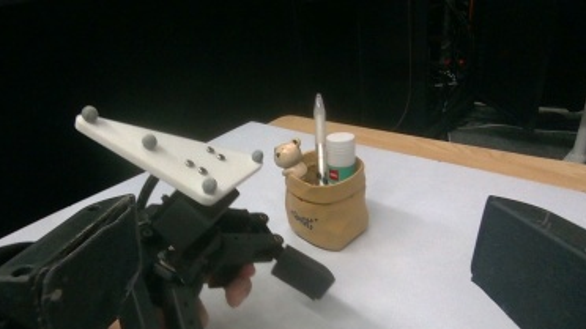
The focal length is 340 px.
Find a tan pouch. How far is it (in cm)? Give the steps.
Location: (328, 211)
Endpoints: (285, 200), (364, 200)
Apparent size = 364 - 285 = 79 px
True size ~ 7.6 cm
Depth = focal length * true size / apparent size = 340 * 7.6 / 79 = 32.7 cm
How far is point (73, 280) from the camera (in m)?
0.062
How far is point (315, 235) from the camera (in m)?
0.333
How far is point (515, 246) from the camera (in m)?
0.074
